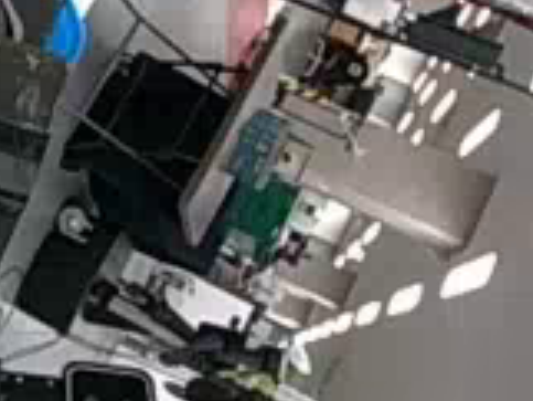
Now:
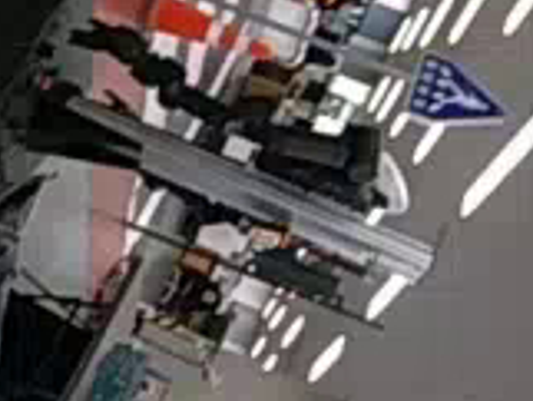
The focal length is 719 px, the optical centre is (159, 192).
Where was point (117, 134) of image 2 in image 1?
out of view
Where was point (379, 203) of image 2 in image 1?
out of view
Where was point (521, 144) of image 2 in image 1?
out of view
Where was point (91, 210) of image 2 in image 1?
out of view
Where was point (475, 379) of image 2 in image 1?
out of view
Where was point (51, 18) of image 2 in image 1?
out of view
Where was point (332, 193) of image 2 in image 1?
out of view
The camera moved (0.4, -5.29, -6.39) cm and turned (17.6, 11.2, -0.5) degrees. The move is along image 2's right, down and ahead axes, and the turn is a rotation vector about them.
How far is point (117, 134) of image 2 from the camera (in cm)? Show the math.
Match in image 1: out of view, so can't triangulate
Depth: about 208.1 cm
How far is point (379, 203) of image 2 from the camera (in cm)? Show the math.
Match in image 1: out of view, so can't triangulate
Depth: about 206.2 cm
